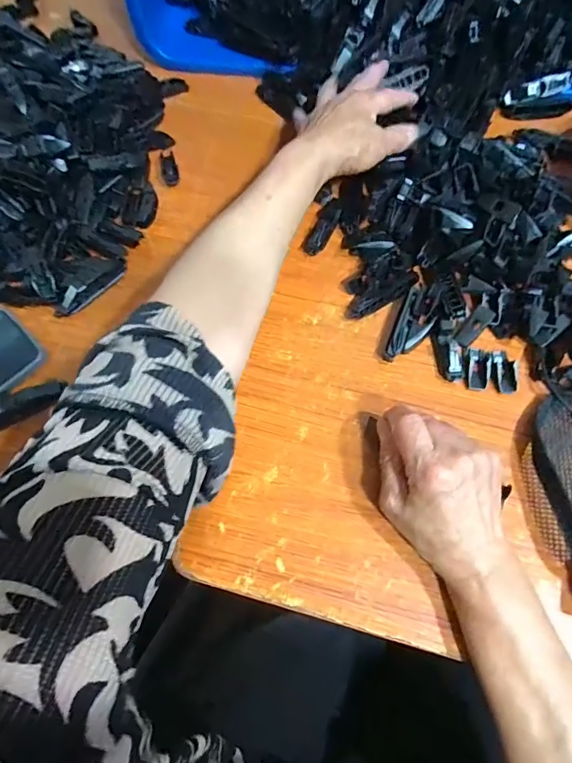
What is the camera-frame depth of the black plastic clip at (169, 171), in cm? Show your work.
Edges: (165, 153), (173, 187)
Actual span parallel to the image plane ≈ 3.8 cm
Apparent span = sqrt((173 - 165)^2 + (187 - 153)^2) = 35 px
Focal length ≈ 440 px
Distance from the camera = focal length * actual span / apparent span = 440 * 3.8 / 35 = 47.8 cm
